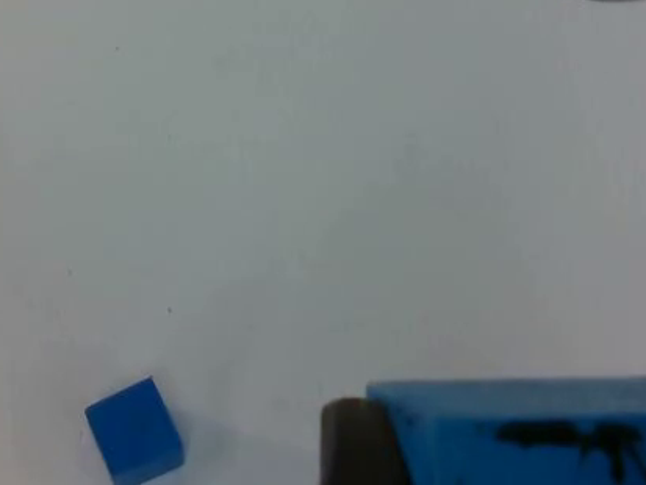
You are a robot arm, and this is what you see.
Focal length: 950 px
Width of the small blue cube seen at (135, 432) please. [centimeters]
Roughly 3.0cm.

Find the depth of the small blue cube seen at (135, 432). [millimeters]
Roughly 362mm.

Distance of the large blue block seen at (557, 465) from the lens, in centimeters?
Roughly 8.3cm.

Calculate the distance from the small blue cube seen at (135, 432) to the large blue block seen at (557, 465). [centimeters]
Roughly 29.2cm.

